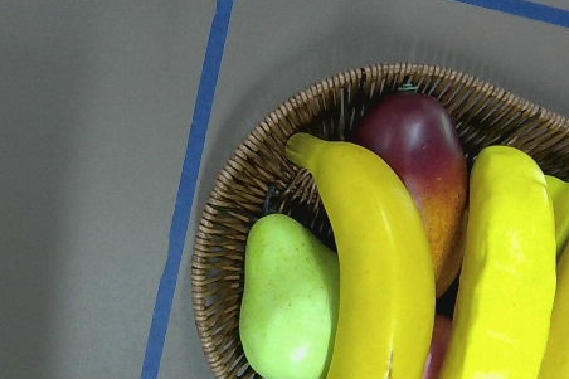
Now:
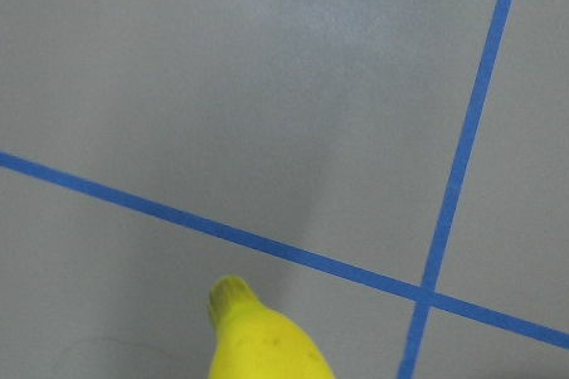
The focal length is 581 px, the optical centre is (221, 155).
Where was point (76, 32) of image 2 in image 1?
out of view
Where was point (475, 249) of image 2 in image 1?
out of view
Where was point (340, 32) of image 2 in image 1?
out of view
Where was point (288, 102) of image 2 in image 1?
out of view
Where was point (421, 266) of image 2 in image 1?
out of view
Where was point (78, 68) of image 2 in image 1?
out of view
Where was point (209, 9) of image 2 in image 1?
out of view
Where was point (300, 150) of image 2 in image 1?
out of view
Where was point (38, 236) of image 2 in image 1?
out of view
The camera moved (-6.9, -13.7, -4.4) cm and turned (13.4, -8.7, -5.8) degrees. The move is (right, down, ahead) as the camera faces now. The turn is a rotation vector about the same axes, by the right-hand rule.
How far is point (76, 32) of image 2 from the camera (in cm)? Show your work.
Same point in image 1: out of view, so can't triangulate
Depth ≈ 43.4 cm
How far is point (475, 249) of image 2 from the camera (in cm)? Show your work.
Same point in image 1: out of view, so can't triangulate
Depth ≈ 39.9 cm
